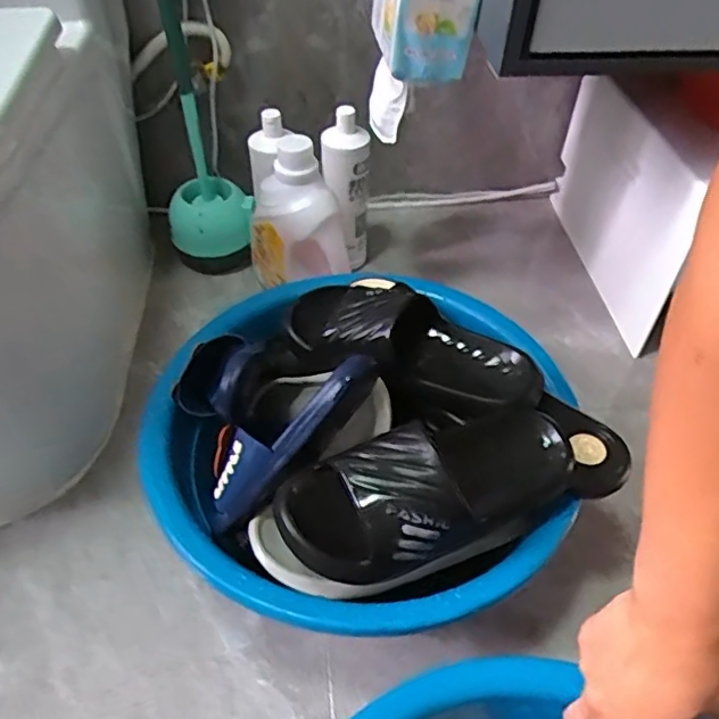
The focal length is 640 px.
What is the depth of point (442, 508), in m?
0.513
